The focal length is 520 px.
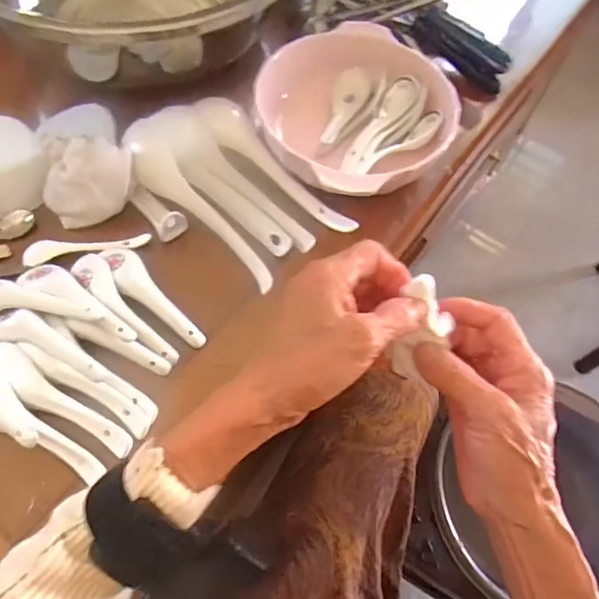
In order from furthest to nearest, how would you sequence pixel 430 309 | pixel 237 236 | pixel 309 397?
pixel 237 236 > pixel 430 309 > pixel 309 397

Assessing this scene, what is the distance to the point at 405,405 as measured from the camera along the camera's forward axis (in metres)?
0.451

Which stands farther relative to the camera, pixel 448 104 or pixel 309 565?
pixel 448 104

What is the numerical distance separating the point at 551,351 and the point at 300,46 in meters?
0.860

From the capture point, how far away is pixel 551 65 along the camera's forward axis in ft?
3.757

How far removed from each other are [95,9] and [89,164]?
0.291 meters

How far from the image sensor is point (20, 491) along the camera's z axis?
0.364 meters

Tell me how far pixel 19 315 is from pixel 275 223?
0.222m

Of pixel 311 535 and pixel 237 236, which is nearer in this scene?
pixel 311 535

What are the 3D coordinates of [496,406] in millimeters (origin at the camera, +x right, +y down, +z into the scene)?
(103, 56, 273)

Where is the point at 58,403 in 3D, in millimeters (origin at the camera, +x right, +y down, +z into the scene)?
(-175, 76, 378)

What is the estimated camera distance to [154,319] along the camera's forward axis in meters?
0.423

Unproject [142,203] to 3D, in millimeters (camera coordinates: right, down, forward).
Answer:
(-147, -90, 489)

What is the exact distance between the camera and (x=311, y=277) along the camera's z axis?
0.280 metres

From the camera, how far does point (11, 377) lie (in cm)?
37.6

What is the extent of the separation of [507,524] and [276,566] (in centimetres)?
20.3

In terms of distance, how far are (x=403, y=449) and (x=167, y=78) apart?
0.441 m

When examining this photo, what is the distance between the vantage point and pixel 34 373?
38.1 centimetres

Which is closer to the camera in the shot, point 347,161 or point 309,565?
point 309,565

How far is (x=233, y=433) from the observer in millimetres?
251

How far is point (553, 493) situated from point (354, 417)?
188mm

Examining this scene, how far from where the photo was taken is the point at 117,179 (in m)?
0.452

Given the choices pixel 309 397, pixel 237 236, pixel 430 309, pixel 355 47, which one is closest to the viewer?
pixel 309 397
